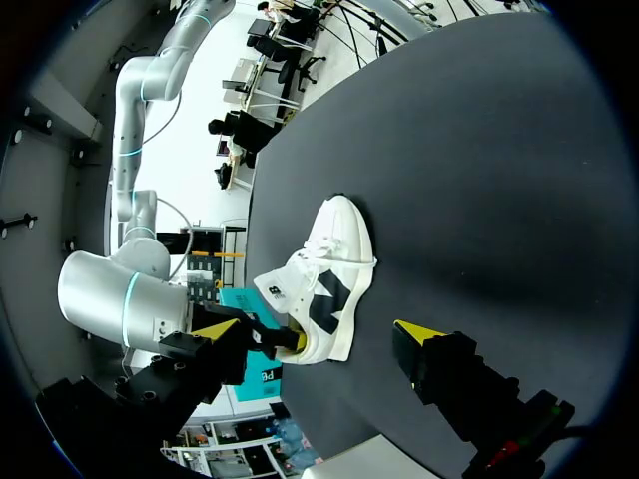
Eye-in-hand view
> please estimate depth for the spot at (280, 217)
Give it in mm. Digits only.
657
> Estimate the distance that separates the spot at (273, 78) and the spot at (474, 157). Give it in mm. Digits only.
4130
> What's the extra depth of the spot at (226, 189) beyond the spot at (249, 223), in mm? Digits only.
1807
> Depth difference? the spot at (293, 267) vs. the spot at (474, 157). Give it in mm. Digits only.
124
